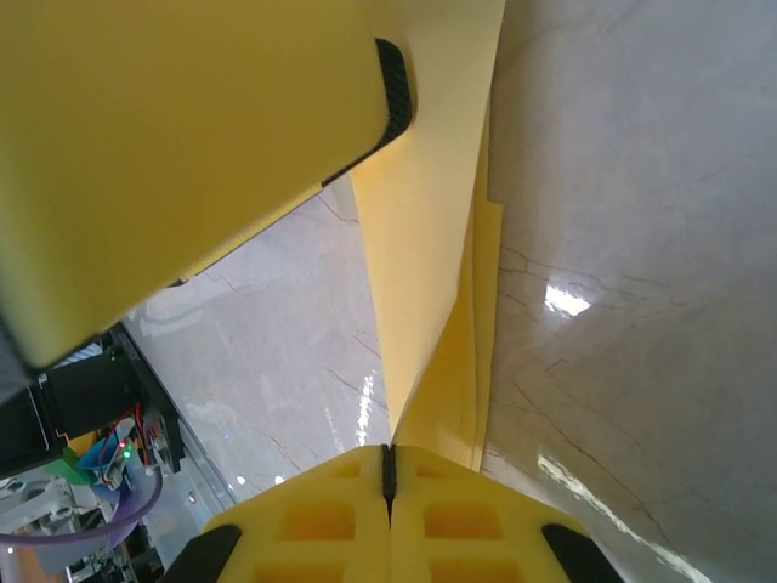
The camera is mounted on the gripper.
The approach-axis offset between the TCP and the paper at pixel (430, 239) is 20 millimeters.
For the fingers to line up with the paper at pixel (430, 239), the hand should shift 8 millimeters to the right.
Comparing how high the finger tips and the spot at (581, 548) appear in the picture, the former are higher.
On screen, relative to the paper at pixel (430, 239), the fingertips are lower.
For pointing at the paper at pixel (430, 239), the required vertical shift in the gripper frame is up.
